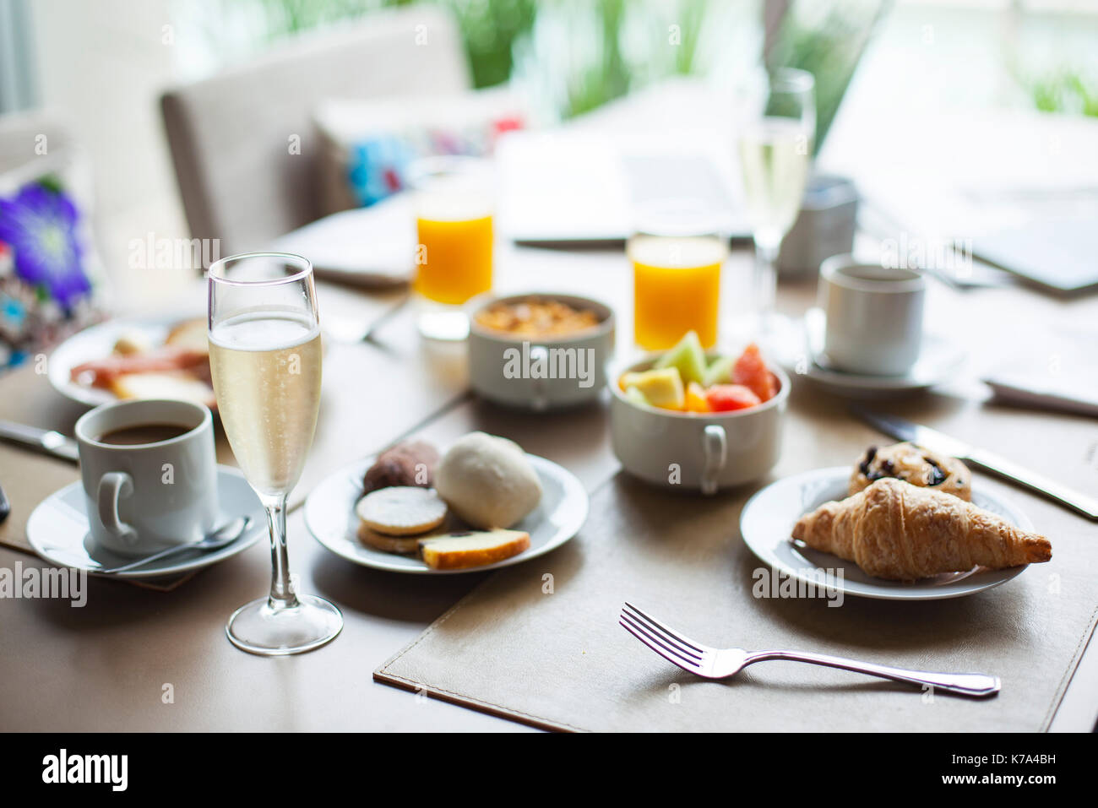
the croissant length estimate: 129 millimetres
physically larger of the plate with pastry at x=892, y=527, the silver fork at x=743, y=658: The silver fork
the champagne flute at x=271, y=424 grasp width: 44 millimetres
the plate with pastry at x=892, y=527 depth (from camera): 851 millimetres
